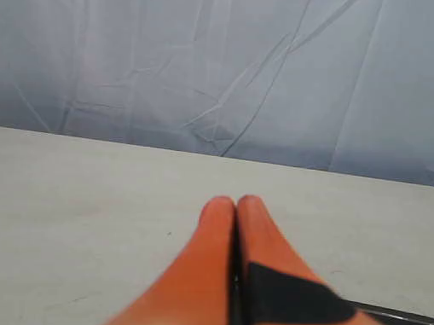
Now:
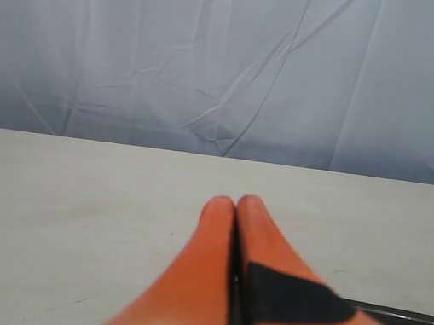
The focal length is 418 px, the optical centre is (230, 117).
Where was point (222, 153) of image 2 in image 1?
[221, 154]
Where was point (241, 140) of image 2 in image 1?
[240, 140]
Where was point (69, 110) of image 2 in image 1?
[67, 109]
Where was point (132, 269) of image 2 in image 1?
[129, 268]
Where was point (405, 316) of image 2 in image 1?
[402, 317]
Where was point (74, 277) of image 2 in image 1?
[71, 277]
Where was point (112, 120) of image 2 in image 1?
[111, 120]
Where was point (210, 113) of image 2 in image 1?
[209, 113]
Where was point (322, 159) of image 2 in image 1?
[321, 160]
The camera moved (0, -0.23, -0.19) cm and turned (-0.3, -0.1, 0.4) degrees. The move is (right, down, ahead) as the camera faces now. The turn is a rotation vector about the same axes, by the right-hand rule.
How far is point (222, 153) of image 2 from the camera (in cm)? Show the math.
Same point in image 1: (221, 154)
Lens distortion: small
Corrected for the turn = (221, 154) rotated by (0.3, 0.1, -0.4) degrees = (222, 152)
Parallax in y = 152 - 153 = -1 px, too small to triangulate
Depth ≈ 76.4 cm
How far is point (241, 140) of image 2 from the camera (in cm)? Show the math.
Same point in image 1: (240, 140)
Lens distortion: small
Corrected for the turn = (240, 140) rotated by (0.3, 0.1, -0.4) degrees = (241, 138)
Parallax in y = 138 - 140 = -2 px, too small to triangulate
Depth ≈ 75.9 cm
